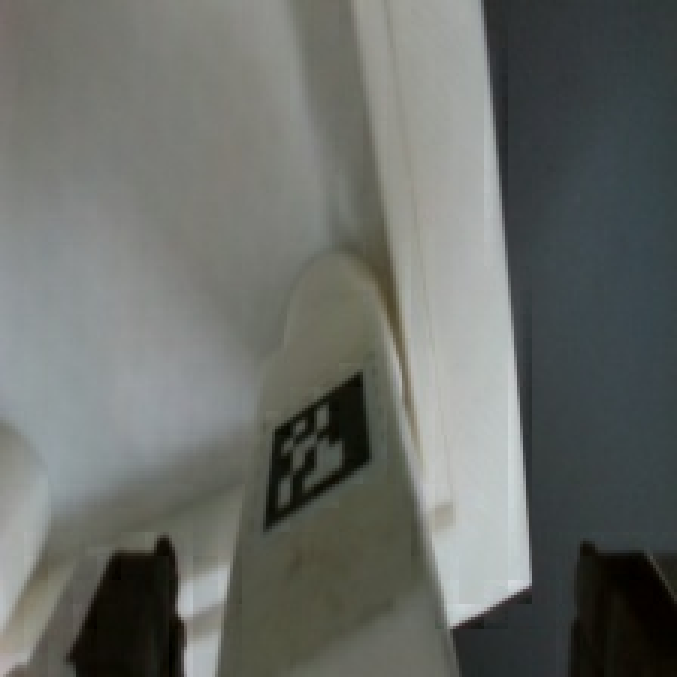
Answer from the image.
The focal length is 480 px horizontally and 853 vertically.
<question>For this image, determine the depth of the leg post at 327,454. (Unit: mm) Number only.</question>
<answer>87</answer>
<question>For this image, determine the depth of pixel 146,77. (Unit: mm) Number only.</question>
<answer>134</answer>
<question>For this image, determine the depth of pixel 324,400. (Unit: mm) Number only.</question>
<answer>99</answer>
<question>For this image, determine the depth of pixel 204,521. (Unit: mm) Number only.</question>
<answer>157</answer>
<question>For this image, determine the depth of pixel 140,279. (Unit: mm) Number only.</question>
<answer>146</answer>
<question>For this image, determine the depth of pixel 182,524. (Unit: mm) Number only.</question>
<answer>159</answer>
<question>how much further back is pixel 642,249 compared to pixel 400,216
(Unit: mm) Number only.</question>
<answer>35</answer>
